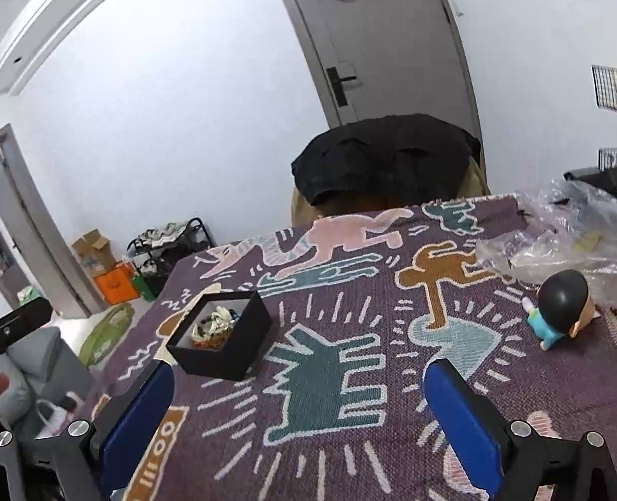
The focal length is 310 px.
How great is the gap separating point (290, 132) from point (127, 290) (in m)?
1.938

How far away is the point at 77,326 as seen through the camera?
2391 mm

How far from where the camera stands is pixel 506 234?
39.9 cm

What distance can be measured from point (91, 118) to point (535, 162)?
2.736m

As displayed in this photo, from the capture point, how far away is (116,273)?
2325 millimetres

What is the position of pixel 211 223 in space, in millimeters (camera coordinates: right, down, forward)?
(-682, -196, 2126)

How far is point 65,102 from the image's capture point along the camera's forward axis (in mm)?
1670

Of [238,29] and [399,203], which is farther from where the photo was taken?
[238,29]

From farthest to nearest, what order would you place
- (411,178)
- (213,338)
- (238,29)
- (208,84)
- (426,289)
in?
(208,84)
(238,29)
(411,178)
(426,289)
(213,338)

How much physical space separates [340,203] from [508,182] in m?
1.141

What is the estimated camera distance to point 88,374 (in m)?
1.362

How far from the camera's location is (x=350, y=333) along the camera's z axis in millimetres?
386

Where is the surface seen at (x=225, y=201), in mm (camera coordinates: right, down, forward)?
(-556, -334, 2027)

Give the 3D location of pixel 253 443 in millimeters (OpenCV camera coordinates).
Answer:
(-58, 204, 280)

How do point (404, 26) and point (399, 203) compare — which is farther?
point (404, 26)

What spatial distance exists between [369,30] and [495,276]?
1.596 metres

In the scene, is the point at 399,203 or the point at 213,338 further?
the point at 399,203

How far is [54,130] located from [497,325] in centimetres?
298.1

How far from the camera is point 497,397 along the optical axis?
0.235 m

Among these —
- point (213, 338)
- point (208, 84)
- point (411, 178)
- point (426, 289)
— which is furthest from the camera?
point (208, 84)

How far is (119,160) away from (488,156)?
2473 mm

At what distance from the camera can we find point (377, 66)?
1475mm

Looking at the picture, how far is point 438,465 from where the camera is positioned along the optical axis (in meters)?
0.203
